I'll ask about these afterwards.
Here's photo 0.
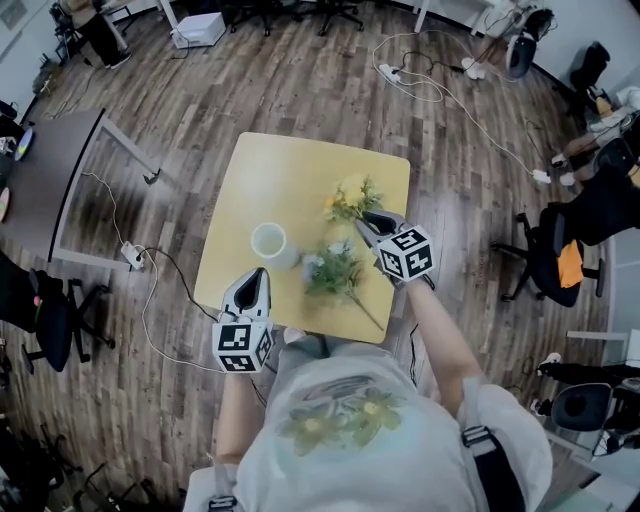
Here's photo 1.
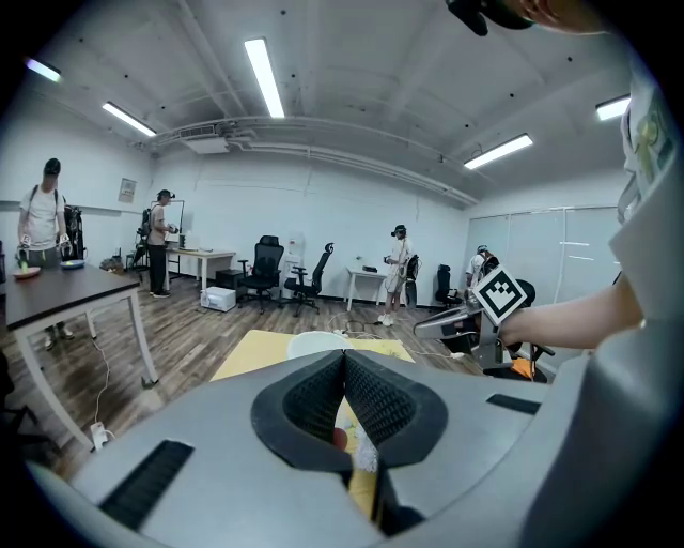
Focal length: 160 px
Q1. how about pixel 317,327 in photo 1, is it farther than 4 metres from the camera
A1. No

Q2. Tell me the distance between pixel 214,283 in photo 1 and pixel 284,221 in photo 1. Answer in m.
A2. 2.22 metres

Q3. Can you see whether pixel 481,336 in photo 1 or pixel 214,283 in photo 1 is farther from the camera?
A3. Pixel 214,283 in photo 1

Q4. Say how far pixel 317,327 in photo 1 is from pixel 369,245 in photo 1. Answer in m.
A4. 2.20 metres

